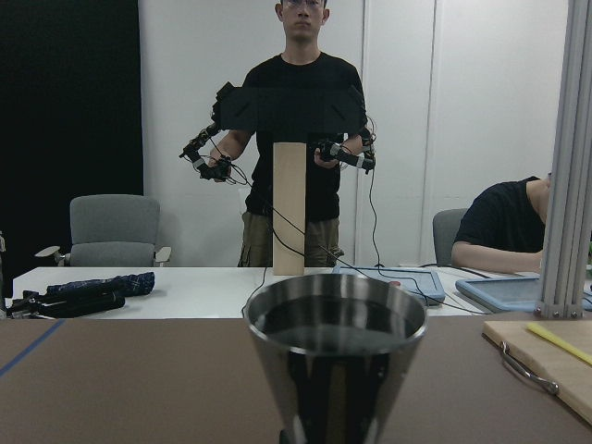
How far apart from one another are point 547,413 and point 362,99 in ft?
3.287

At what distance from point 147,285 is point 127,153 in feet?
4.891

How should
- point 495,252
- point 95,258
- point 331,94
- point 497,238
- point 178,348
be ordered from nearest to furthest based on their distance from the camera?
1. point 178,348
2. point 331,94
3. point 495,252
4. point 497,238
5. point 95,258

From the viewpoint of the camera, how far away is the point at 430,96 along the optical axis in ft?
8.419

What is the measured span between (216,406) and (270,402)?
0.184 feet

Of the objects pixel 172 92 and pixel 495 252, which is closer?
pixel 495 252

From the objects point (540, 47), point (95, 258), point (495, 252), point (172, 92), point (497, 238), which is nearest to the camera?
point (495, 252)

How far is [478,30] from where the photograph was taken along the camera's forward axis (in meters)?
2.532

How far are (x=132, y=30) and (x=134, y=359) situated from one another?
86.68 inches

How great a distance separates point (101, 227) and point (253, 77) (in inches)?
46.00

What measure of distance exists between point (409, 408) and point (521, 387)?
0.491 feet

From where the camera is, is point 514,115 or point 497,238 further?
point 514,115

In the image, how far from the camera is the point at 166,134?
97.05 inches

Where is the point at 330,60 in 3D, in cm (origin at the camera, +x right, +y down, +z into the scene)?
(13.1, -63.2, 165.8)

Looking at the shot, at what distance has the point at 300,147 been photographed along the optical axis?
1252mm

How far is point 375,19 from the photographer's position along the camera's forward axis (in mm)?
2454

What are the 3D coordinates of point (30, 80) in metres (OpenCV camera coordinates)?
(-1.360, -0.733, 2.185)

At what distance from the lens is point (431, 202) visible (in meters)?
2.676

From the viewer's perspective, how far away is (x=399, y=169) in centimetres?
262.5

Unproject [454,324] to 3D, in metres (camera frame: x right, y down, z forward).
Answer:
(0.250, 0.158, 0.680)

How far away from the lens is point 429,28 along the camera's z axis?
249.8cm

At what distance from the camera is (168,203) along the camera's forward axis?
8.336 feet

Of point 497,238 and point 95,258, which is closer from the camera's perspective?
point 497,238
